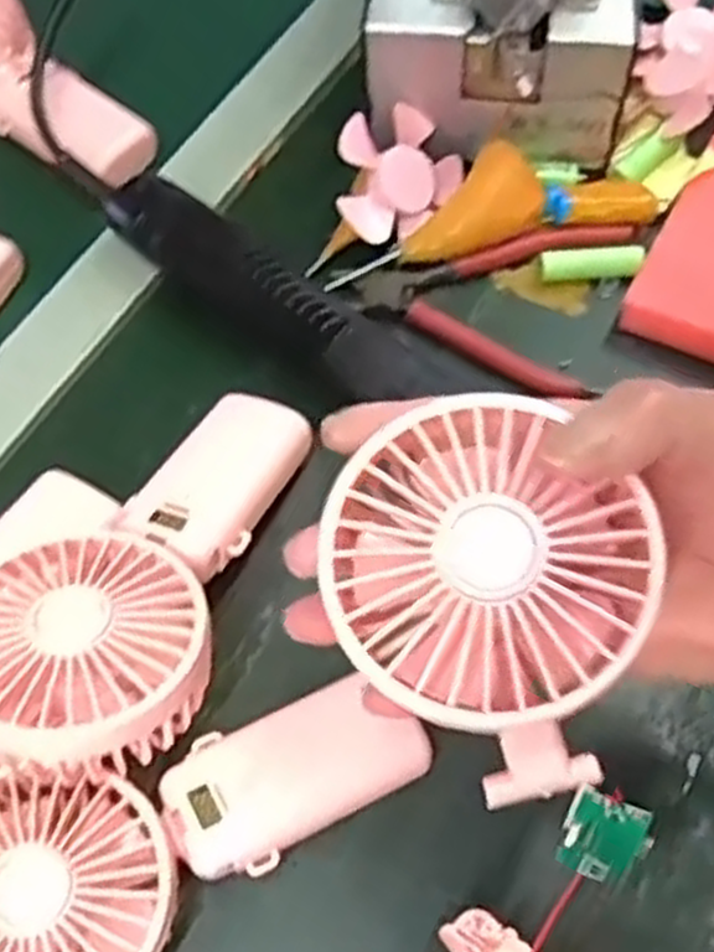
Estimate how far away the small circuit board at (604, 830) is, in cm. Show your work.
Edge pixels: (564, 818), (650, 849)
Actual size ≈ 2.6 cm
Size in pixels = √((650 - 564)² + (849 - 818)²) = 91 px
Focal length ≈ 990 px
Depth = focal length · actual size / size in pixels = 990 · 2.6 / 91 = 28.3 cm
